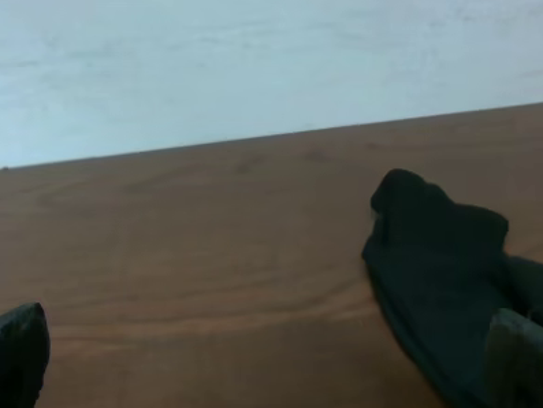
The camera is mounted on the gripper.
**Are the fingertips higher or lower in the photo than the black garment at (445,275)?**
The fingertips are lower in the photo.

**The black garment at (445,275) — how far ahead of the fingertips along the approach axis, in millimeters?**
Looks like 182 mm.

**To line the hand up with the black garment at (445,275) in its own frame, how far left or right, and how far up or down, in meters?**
Go 0.123 m to the right and 0.117 m down.

